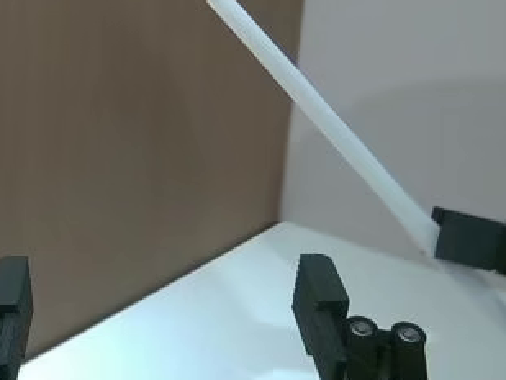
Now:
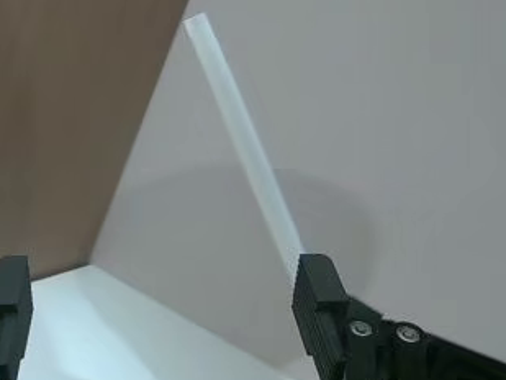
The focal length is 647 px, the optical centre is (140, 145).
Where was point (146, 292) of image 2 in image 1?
[345, 236]
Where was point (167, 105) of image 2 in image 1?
[319, 43]
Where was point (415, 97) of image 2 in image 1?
out of view
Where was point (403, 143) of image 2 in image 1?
out of view
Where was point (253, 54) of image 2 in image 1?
out of view
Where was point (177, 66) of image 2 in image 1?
out of view
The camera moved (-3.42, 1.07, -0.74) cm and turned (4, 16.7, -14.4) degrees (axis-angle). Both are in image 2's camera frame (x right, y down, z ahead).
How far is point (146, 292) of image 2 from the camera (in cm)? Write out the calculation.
Same point in image 1: (345, 236)
Lens distortion: small
Without the rotation = (345, 236) rotated by (-4, -16.7, 14.4) degrees = (120, 301)
Parallax in x = 120 − 146 = -26 px
Pixels from centre = 120 − 140 = -20 px
Depth = (focal length × move right − pixels from centre × move ahead) / parallax = (647 × (-3.42) − (-20) × (-0.74)) / (-26) = (-2212.74 − 14.8) / (-26) = -2227.54 / (-26) = 85.7 cm
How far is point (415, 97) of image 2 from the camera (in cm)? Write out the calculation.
Same point in image 1: out of view, so can't triangulate
Estimated depth ≈ 72.1 cm
